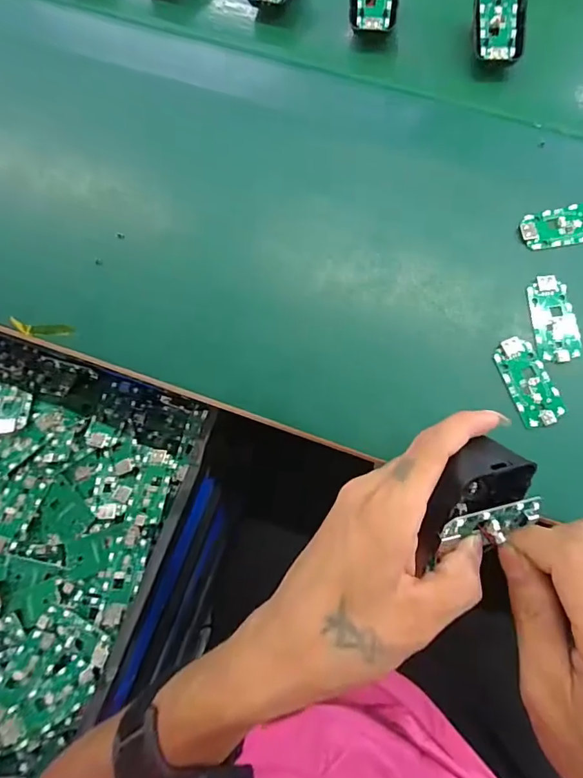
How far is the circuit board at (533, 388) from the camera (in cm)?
33.1
